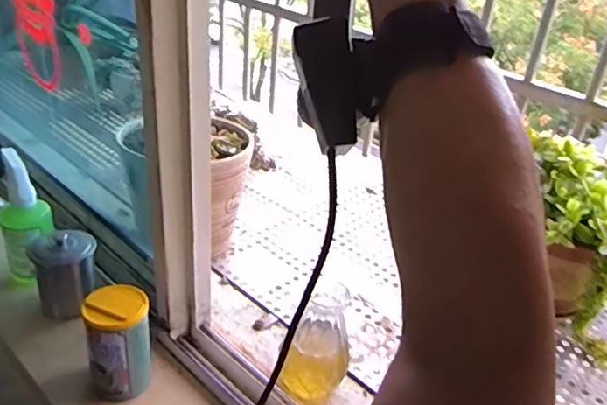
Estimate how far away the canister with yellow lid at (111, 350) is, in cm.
59.0
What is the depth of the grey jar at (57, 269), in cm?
70.3
